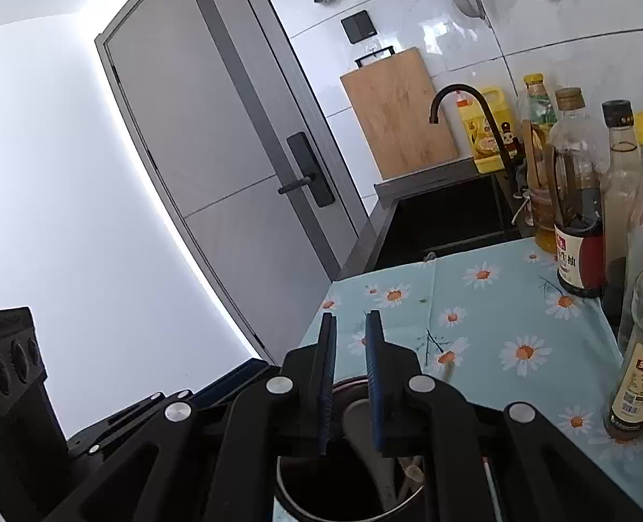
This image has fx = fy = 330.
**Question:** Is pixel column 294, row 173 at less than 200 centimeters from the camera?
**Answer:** yep

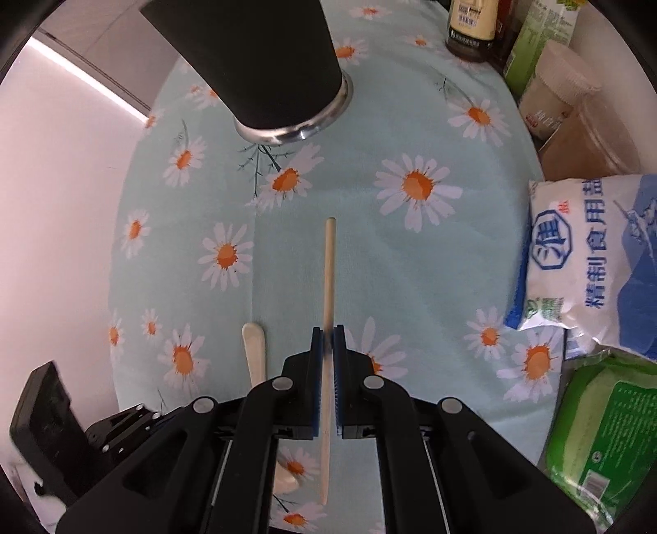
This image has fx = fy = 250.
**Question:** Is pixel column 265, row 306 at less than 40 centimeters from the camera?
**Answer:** yep

